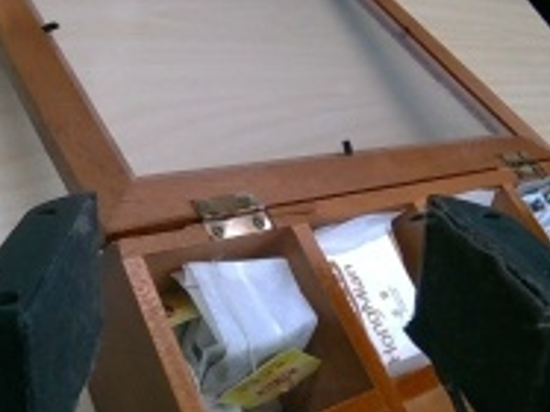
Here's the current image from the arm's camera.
(1) Please tell me the depth of the point at x=501, y=36 as seen from the camera. Measure in centimeters. Round it. Return JSON.
Solution: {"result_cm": 53}
(2) distance from camera to the point at x=198, y=231? Measure in centimeters. Round it. Return JSON.
Solution: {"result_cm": 19}
(3) I'm trying to tell which is farther from the camera, the point at x=219, y=342 or the point at x=348, y=281. Return JSON.
Solution: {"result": "point at x=348, y=281"}
